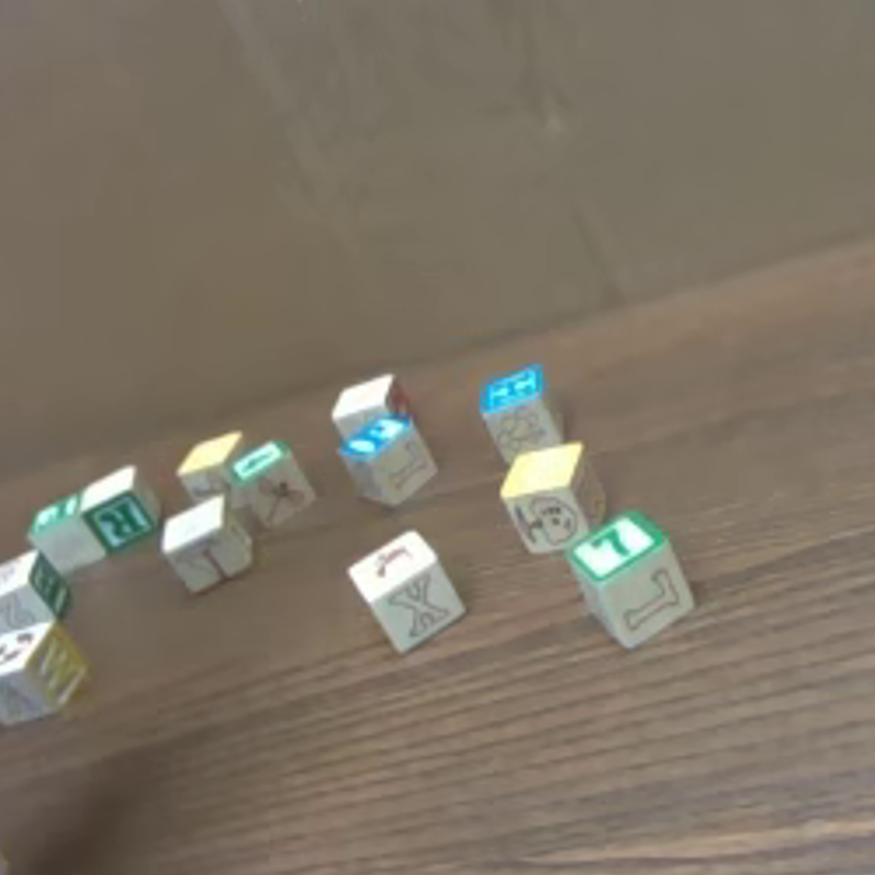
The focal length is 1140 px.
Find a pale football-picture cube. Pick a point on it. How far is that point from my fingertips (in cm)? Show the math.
Where the fingertips would meet: at (593, 811), depth: about 9.5 cm
Pale football-picture cube: at (400, 575), depth: about 43.3 cm
Forward = object depth - fingertip depth = 43.3 - 9.5 = 33.8 cm
Right of the fingertips: about -7.4 cm
Down from the fingertips: about 3.4 cm
Straight-line distance = sqrt(forward^2 + right^2 + down^2) = sqrt(33.8^2 + (-7.4)^2 + 3.4^2) = 34.8 cm
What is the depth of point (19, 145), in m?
0.673
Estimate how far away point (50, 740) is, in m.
0.482
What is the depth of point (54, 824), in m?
0.431
